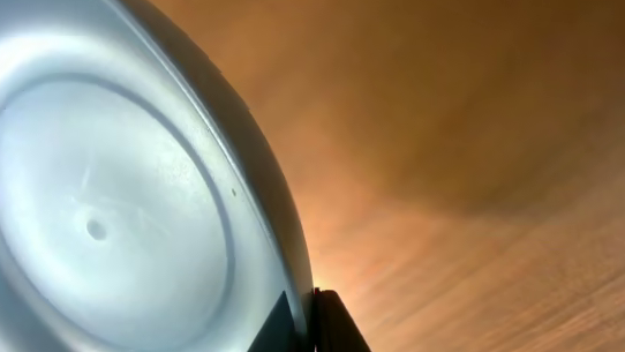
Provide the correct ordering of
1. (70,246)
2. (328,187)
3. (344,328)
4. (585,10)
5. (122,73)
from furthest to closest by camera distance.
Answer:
(328,187) > (585,10) > (70,246) > (122,73) > (344,328)

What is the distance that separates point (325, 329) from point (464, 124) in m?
0.208

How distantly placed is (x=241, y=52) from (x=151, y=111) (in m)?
0.228

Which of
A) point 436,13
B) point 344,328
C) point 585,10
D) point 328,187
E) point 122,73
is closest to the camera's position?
point 344,328

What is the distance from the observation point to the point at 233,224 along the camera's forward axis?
11.8 cm

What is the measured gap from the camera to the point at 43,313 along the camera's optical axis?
154 mm

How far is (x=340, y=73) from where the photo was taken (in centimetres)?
28.3

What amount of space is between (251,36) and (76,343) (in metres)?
0.254

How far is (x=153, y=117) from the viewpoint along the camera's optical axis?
11.4 centimetres

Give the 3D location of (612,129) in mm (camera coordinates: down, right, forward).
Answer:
(-26, 170, 208)

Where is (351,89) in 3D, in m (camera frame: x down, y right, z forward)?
(-0.065, 0.029, 0.279)

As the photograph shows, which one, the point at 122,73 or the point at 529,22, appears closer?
the point at 122,73

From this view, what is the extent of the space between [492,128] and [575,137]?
4.5cm

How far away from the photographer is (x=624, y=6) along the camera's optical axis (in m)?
0.204

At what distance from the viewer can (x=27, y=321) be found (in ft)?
0.505

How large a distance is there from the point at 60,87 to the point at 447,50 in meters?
0.221

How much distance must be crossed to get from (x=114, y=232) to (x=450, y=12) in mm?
237

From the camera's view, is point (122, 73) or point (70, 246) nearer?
point (122, 73)

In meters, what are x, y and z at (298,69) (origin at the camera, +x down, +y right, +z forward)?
(-0.085, -0.011, 0.299)

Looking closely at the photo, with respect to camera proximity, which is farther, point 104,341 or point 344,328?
point 104,341

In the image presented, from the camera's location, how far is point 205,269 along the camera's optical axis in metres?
0.126

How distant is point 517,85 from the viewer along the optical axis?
9.01 inches

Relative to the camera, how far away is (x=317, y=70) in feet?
0.955
